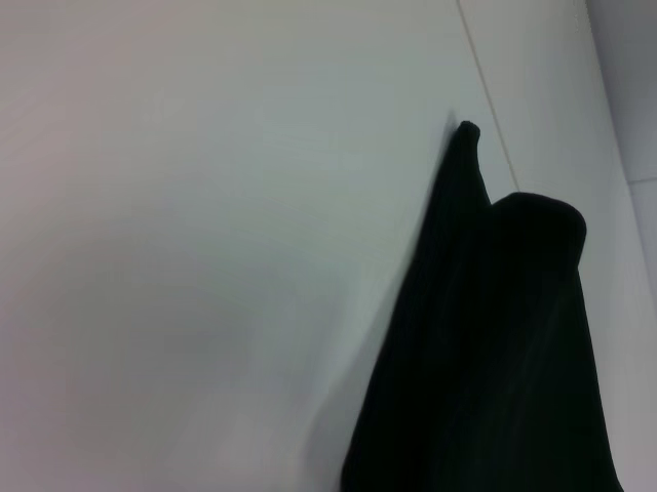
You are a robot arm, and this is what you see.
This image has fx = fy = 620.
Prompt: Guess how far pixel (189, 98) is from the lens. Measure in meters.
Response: approx. 0.164 m

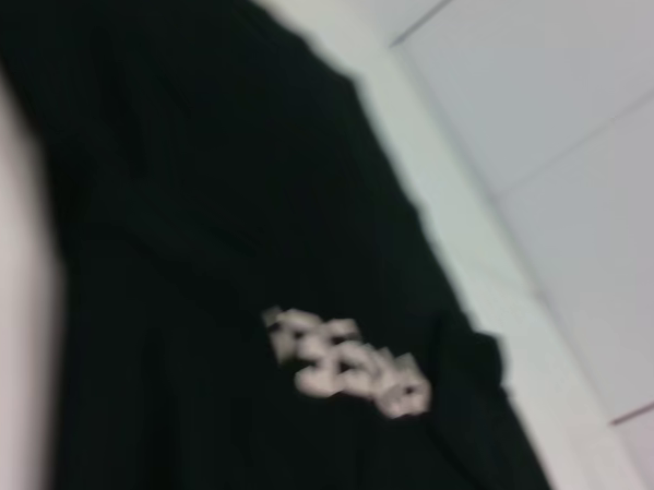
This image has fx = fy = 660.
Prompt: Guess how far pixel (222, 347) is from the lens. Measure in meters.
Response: approx. 0.313 m

